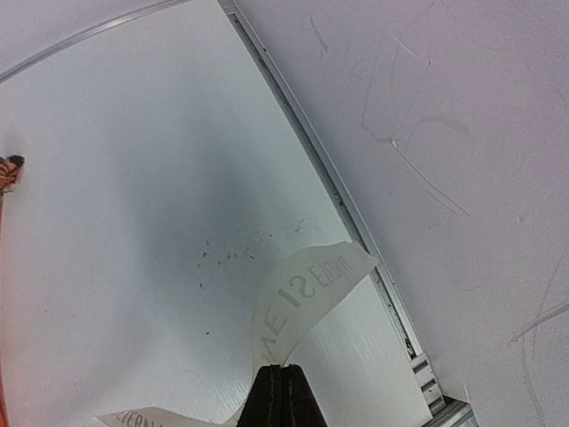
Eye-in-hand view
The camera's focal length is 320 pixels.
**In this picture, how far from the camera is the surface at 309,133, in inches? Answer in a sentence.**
The z-distance from the camera to the surface at 309,133 is 15.5 inches.

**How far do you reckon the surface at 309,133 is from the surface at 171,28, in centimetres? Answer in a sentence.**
The direct distance between the surface at 309,133 and the surface at 171,28 works out to 27.8 centimetres.

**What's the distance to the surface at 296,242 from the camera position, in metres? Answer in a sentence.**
In camera coordinates, the surface at 296,242 has a depth of 0.354 metres.

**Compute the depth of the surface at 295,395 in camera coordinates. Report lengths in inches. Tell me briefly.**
The surface at 295,395 sits 2.9 inches from the camera.

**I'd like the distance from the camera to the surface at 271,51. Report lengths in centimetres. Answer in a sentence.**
The surface at 271,51 appears at a camera distance of 41.6 centimetres.

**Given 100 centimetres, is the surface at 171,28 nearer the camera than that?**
Yep.

